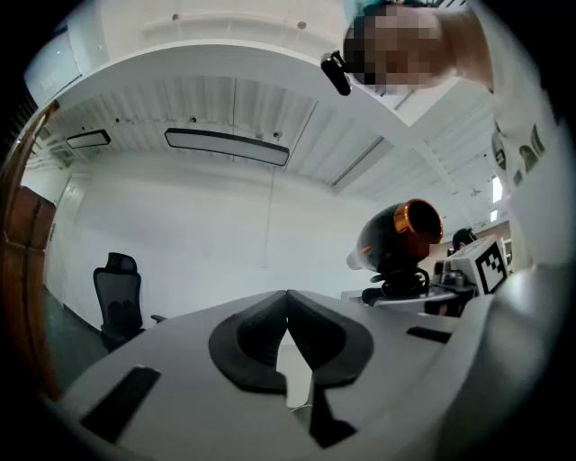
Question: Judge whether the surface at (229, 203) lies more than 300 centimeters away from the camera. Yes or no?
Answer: No.

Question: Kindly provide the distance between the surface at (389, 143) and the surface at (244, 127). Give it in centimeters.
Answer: 158 centimeters.

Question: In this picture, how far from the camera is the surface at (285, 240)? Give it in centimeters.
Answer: 160 centimeters.

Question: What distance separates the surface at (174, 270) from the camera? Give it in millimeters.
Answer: 1118 millimeters.

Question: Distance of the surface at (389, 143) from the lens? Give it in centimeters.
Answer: 113 centimeters.

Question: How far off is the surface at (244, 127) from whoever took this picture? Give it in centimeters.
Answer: 122 centimeters.

